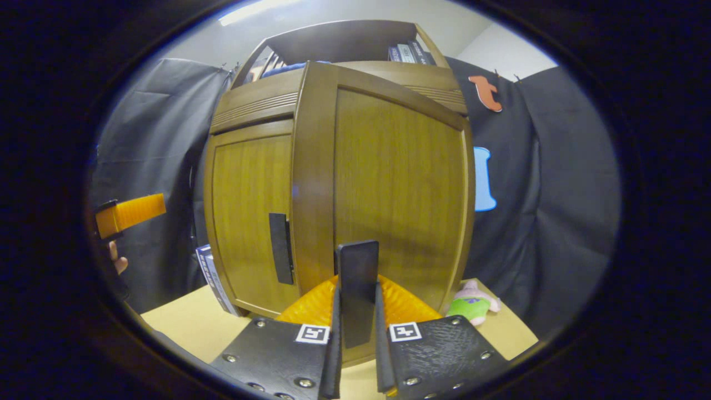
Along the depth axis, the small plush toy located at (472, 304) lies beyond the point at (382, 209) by 18.5 cm.
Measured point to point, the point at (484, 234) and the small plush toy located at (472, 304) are 40.4 cm apart.
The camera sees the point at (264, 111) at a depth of 26.6 cm.
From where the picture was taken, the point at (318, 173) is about 14.1 cm away.
